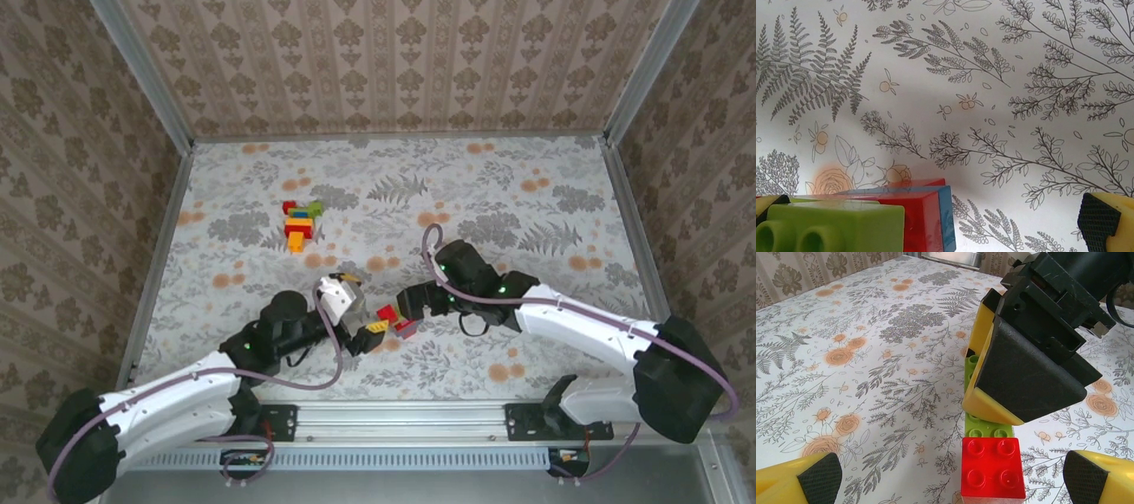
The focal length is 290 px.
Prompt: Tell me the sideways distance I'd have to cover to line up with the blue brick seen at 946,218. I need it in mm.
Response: About 5 millimetres to the right, I think.

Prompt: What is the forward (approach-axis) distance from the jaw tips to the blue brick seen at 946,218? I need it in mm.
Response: 46 millimetres ahead.

